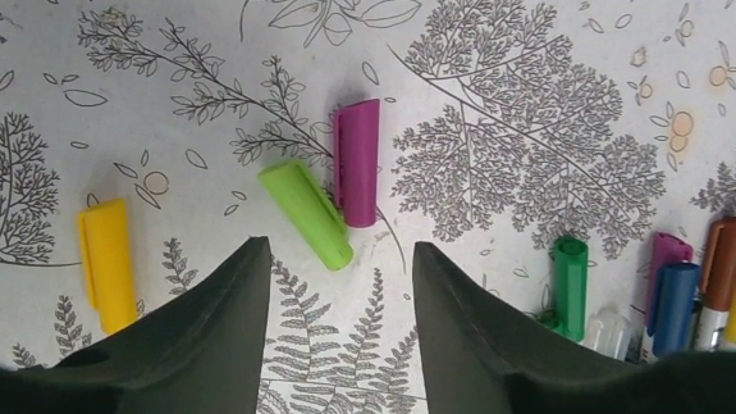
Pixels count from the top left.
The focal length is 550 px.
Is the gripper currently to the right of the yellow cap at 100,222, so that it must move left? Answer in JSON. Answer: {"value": true}
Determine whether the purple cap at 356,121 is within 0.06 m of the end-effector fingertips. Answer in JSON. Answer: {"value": true}
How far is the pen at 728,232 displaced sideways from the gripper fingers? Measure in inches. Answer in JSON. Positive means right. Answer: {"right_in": 6.3}
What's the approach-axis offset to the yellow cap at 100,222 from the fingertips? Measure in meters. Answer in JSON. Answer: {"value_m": 0.012}
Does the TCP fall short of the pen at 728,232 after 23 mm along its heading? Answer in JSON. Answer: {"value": true}
